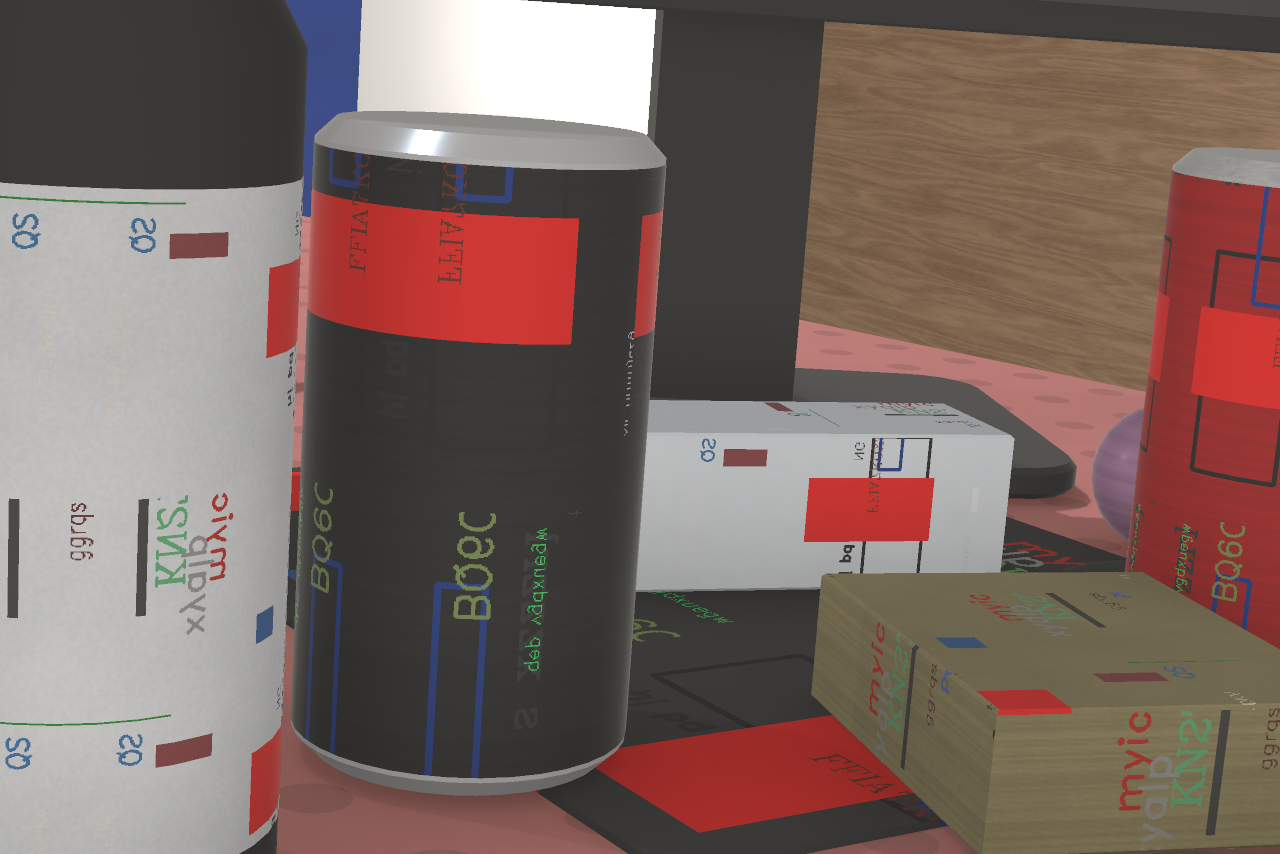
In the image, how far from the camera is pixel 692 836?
0.393 metres

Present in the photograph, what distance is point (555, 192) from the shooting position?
38.1cm

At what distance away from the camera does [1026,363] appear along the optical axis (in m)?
4.688

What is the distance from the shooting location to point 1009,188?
472.8cm

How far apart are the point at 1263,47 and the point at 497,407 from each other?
1.475ft

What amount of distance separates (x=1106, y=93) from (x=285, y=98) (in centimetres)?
426.6

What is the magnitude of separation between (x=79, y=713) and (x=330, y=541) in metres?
0.092

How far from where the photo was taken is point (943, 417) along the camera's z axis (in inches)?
23.21

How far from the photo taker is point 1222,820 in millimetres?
403

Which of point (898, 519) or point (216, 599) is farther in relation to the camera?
point (898, 519)

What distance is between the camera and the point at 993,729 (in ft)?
1.269

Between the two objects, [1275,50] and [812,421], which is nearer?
[812,421]

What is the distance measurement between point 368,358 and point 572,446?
0.131ft

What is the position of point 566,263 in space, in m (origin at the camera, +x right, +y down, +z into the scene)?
(-0.013, -0.029, 0.385)

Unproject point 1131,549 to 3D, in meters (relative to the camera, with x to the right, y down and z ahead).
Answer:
(0.114, 0.028, 0.507)

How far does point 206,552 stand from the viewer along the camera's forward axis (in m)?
0.320

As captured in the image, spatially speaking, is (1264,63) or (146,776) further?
(1264,63)
